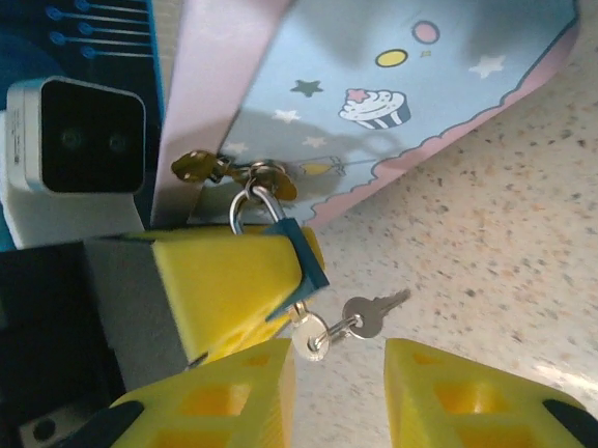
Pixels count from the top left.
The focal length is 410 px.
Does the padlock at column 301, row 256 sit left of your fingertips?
Yes.
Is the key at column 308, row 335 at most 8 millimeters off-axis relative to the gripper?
No.
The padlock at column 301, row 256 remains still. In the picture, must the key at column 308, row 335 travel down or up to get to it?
Up.
